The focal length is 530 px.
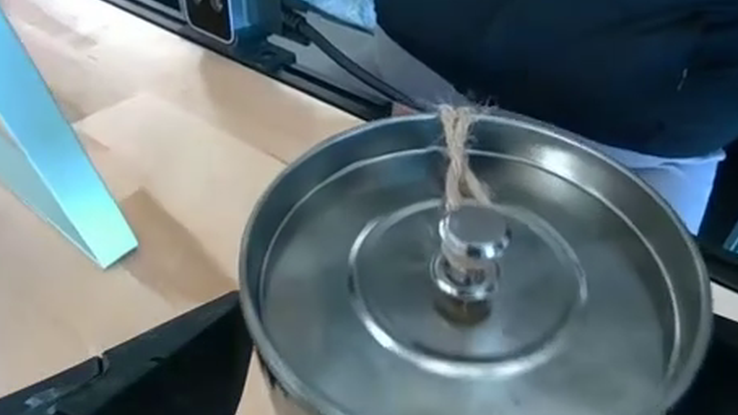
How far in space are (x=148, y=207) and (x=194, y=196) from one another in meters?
0.020

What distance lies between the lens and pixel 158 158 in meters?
0.267

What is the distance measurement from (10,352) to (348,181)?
0.489ft

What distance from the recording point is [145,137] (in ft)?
0.925

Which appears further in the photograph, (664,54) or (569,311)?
(664,54)

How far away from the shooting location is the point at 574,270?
8.9cm

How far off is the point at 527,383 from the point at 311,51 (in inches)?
9.91

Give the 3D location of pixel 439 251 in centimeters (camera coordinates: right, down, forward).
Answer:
(1.2, 0.8, 9.1)

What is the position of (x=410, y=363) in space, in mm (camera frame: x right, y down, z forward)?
(6, 24, 78)

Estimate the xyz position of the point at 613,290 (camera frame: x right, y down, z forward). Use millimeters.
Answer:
(42, 14, 87)

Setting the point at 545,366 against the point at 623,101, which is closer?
the point at 545,366

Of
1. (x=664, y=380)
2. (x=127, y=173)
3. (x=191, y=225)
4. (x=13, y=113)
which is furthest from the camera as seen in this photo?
(x=127, y=173)

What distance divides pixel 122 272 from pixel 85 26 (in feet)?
0.843

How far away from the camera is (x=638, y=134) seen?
456mm

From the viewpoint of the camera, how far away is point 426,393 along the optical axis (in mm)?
74

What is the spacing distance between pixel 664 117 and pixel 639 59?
0.206 ft

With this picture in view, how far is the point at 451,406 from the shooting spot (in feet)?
0.239

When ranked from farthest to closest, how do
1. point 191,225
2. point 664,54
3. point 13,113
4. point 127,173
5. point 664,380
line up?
point 664,54 > point 127,173 > point 191,225 > point 13,113 > point 664,380

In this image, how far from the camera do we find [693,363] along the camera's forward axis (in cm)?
7.3

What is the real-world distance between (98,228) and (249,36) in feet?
0.493

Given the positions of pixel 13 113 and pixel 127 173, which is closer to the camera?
pixel 13 113

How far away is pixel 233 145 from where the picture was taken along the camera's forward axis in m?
0.275

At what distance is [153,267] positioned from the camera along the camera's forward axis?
21.1 centimetres
